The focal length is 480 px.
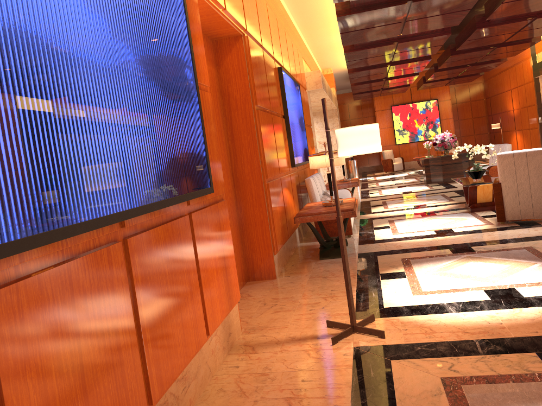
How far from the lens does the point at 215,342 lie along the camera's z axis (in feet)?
10.4

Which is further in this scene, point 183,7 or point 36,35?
point 183,7

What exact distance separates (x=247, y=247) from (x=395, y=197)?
6726 mm

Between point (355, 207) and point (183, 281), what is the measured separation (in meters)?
3.54

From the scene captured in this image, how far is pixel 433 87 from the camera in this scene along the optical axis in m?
19.7

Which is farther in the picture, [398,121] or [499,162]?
[398,121]

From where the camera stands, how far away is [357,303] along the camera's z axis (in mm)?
4059

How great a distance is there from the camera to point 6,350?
1.37m

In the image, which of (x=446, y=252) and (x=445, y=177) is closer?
(x=446, y=252)

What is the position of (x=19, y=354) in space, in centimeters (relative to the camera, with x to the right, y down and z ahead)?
(-73, 44, 142)

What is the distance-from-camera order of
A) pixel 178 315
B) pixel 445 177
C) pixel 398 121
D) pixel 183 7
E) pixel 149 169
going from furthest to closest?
pixel 398 121 → pixel 445 177 → pixel 183 7 → pixel 178 315 → pixel 149 169

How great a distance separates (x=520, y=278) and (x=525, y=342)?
53.0 inches

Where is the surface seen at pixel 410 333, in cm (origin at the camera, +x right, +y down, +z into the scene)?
(94, 88, 329)

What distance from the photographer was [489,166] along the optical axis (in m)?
9.45

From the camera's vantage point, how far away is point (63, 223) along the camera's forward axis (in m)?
1.60

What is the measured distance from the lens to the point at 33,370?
147 cm

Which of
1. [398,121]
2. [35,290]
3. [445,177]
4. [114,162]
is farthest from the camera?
[398,121]

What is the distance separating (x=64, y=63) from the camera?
5.55 ft

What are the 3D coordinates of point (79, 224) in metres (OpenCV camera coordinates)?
(-0.66, 0.08, 1.67)

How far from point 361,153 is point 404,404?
151cm

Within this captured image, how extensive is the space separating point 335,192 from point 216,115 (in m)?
2.03

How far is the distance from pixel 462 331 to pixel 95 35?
2.80 m

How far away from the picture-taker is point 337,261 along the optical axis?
18.6 ft
